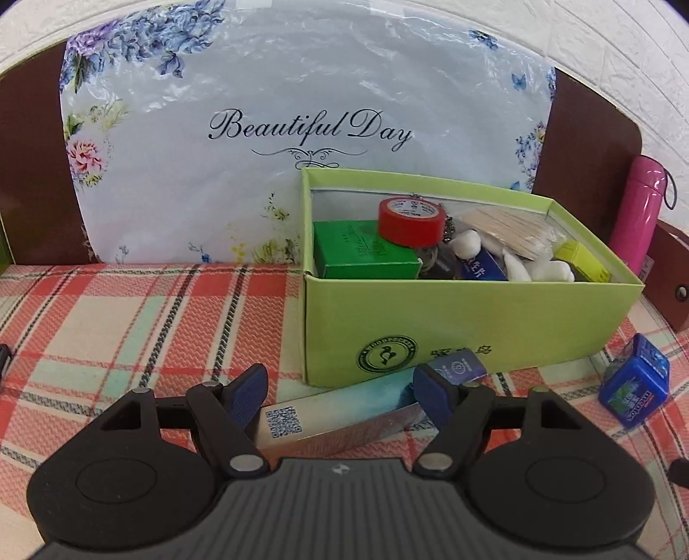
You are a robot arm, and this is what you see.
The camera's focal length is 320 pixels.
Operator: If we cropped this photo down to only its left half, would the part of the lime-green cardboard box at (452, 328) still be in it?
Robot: no
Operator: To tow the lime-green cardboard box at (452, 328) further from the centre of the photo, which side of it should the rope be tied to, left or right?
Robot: right
